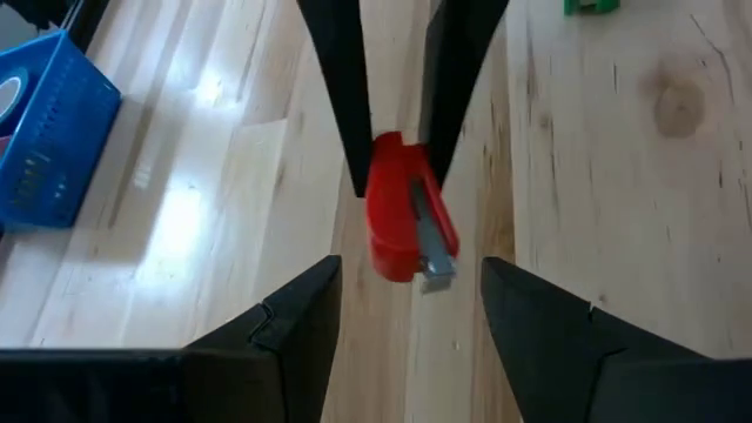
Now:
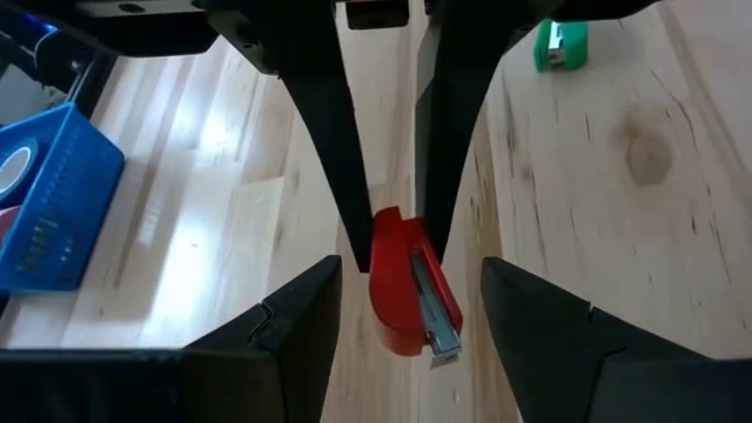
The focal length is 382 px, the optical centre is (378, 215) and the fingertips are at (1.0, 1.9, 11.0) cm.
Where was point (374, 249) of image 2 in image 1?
[372, 173]
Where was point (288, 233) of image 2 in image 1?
[290, 176]
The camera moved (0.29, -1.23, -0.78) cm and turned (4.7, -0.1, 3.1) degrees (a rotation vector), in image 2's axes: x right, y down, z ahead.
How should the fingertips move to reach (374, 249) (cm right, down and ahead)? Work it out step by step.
In image 1: (372, 173)
Lens distortion: small
Corrected for the turn = (372, 173) rotated by (-4.7, 0.1, -3.1) degrees = (371, 205)
Parallax in y = 205 − 249 = -44 px
Pixels from centre = 205 − 215 = -10 px
Depth = (focal length × move down − pixels from centre × move ahead) ÷ parallax = (382 × (-1.23) − (-10) × (-0.78)) ÷ (-44) = (-469.86 − 7.8) ÷ (-44) = -477.66 ÷ (-44) = 10.9 cm
Right of the camera = (x − centre x) × depth ÷ focal length = (374 − 378) × 10.9 ÷ 382 = -0.1 cm
Down from the camera = (y − centre y) × depth ÷ focal length = (249 − 215) × 10.9 ÷ 382 = 1.0 cm
From the fingertips = (right, down, depth) − fingertips = (-0.1, 1.0, 10.9) − (1.0, 1.9, 11.0) = (-1.1, -0.9, -0.1) cm
Is that point where the fingertips would close? yes
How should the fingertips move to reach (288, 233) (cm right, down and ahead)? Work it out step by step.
In image 1: (290, 176)
Lens distortion: small
Corrected for the turn = (290, 176) rotated by (-4.7, 0.1, -3.1) degrees = (290, 212)
Parallax in y = 212 − 233 = -21 px
Pixels from centre = 212 − 215 = -3 px
Depth = (focal length × move down − pixels from centre × move ahead) ÷ parallax = (382 × (-1.23) − (-3) × (-0.78)) ÷ (-21) = (-469.86 − 2.34) ÷ (-21) = -472.2 ÷ (-21) = 22.5 cm
Right of the camera = (x − centre x) × depth ÷ focal length = (288 − 378) × 22.5 ÷ 382 = -5.3 cm
Down from the camera = (y − centre y) × depth ÷ focal length = (233 − 215) × 22.5 ÷ 382 = 1.1 cm
From the fingertips = (right, down, depth) − fingertips = (-5.3, 1.1, 22.5) − (1.0, 1.9, 11.0) = (-6.3, -0.8, 11.5) cm
Is that point where the fingertips would close? no
